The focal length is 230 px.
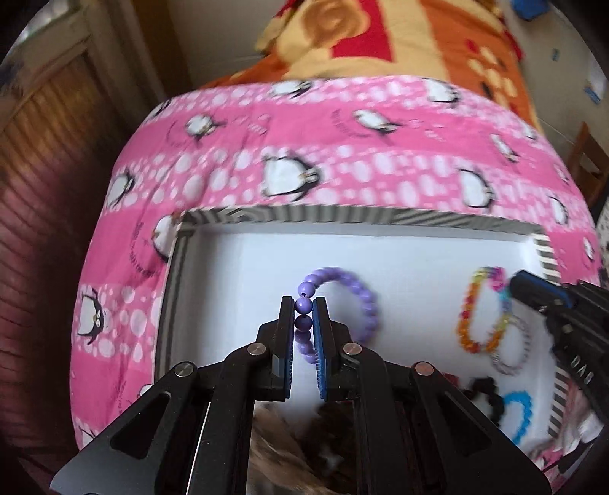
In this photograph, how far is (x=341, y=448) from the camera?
9.7cm

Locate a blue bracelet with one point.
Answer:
[517,412]

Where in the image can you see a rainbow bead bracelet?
(481, 308)

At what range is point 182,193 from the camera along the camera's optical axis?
18.3 cm

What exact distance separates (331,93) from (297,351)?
26.2 centimetres

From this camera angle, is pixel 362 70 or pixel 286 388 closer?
pixel 286 388

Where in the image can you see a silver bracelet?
(513, 352)

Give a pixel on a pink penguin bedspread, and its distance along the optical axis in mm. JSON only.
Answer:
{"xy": [342, 152], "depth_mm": 199}

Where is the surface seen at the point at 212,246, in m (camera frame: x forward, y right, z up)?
(0.169, -0.067, 0.002)

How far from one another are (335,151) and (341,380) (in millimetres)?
188

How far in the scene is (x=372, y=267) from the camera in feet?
0.54

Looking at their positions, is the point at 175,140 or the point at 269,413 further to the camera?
the point at 175,140

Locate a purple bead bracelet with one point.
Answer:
[344,293]

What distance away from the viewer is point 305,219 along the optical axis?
6.22 inches

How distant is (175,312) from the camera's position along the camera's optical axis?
0.13 meters

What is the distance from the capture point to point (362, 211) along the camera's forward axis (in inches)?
5.83

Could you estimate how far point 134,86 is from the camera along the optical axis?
11.64 inches

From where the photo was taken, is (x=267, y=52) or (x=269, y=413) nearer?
(x=269, y=413)

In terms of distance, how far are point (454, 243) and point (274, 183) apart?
0.16 meters

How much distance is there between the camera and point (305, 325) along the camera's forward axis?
0.386 feet

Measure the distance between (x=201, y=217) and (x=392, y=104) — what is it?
0.23 meters

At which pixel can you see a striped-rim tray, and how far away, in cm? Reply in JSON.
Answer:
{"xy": [289, 214], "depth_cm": 15.5}

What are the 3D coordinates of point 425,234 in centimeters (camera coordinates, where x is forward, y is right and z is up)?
(16.8, 9.8, 1.2)
